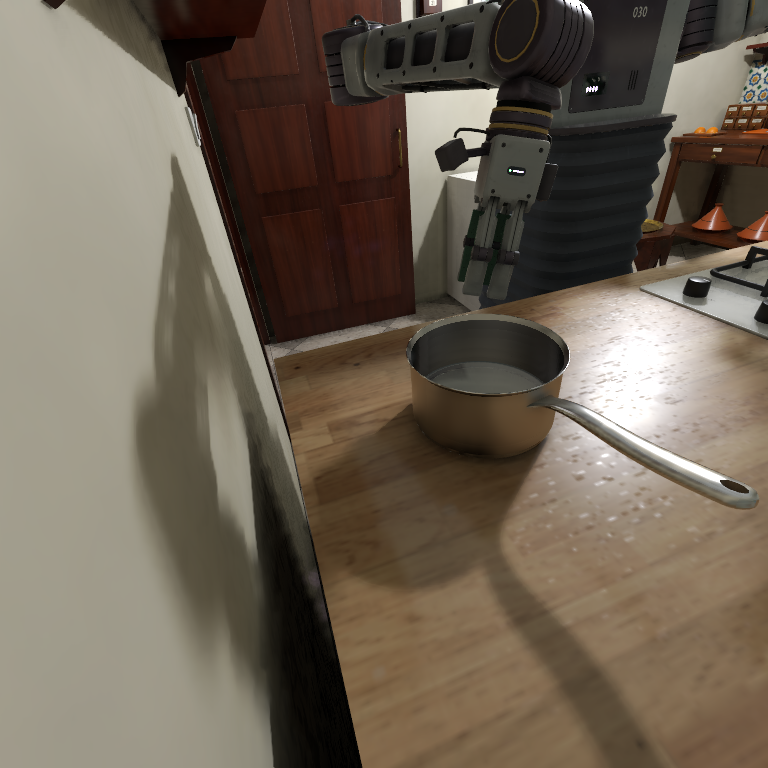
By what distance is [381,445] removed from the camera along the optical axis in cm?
46.5

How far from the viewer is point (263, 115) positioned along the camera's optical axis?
6.567ft

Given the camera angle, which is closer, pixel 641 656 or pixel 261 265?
pixel 641 656

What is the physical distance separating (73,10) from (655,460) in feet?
1.746

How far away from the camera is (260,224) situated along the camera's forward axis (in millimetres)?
2265

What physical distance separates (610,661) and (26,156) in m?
0.427

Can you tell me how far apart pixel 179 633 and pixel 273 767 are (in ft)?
0.562

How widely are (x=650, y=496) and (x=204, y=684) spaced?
15.26 inches

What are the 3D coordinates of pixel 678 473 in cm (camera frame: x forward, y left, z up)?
(28.2, -21.0, -6.4)

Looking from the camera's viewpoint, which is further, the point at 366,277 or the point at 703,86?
the point at 703,86

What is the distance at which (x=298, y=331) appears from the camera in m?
2.675

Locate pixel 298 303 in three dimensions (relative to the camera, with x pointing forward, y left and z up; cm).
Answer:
(256.6, 55.5, 52.2)

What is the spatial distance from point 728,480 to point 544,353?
241 millimetres

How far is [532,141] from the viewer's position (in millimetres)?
393

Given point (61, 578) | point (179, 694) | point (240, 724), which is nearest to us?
point (61, 578)

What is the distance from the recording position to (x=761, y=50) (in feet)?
9.069

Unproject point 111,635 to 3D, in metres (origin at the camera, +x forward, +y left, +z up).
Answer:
(0.133, 0.092, -0.085)

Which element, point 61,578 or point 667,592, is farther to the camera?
point 667,592

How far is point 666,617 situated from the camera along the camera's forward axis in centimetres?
28.9

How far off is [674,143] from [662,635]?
3.898m

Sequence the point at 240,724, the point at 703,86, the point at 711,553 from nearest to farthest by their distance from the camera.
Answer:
the point at 240,724
the point at 711,553
the point at 703,86

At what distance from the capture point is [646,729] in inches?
9.45

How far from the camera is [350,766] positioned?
736 millimetres
